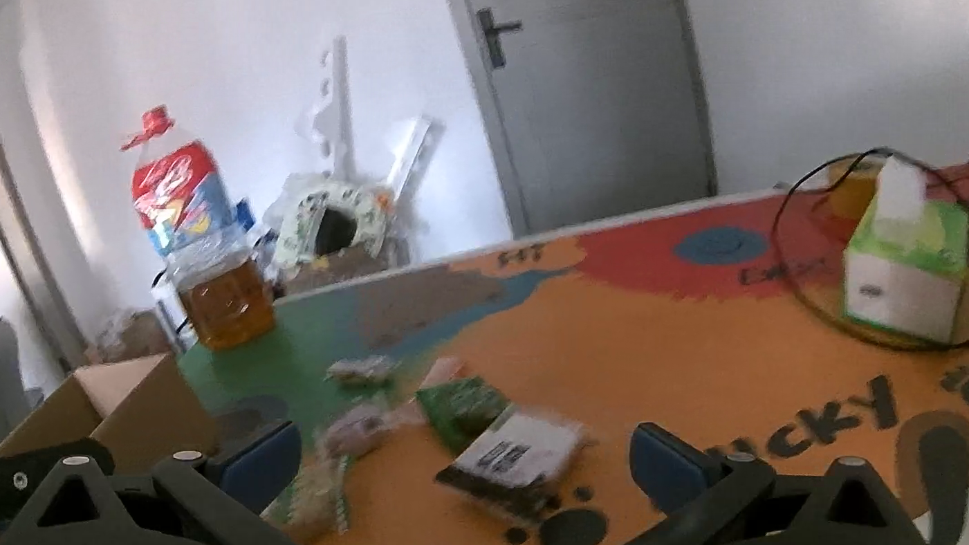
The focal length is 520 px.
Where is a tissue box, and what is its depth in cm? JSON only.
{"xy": [898, 290], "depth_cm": 25.6}
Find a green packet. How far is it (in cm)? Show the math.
Location: (460, 408)
Edge pixels: (433, 428), (483, 380)
Apparent span = √((483 - 433)² + (428 - 380)²) = 69 px
Actual span ≈ 4.4 cm
Depth = focal length × actual span / apparent span = 520 × 4.4 / 69 = 33.2 cm
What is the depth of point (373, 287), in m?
0.61
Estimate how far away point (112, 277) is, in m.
2.33
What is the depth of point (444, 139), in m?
1.91
